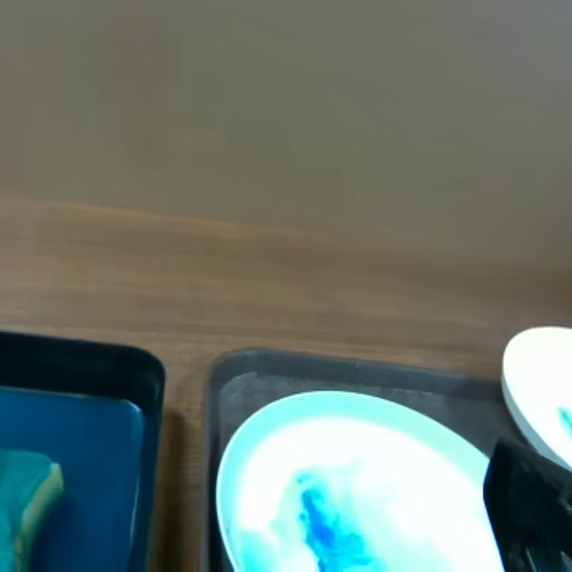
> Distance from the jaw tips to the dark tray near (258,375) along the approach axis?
24.3 centimetres
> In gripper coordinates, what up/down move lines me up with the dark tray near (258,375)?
Down 15.4 centimetres
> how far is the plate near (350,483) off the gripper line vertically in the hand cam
Down 16.7 centimetres
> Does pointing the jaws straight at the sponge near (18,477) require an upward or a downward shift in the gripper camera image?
Down
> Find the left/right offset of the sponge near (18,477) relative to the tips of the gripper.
Left 9.8 centimetres
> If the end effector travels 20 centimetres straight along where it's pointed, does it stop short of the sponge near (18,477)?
No
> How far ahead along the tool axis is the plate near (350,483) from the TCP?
15.3 centimetres
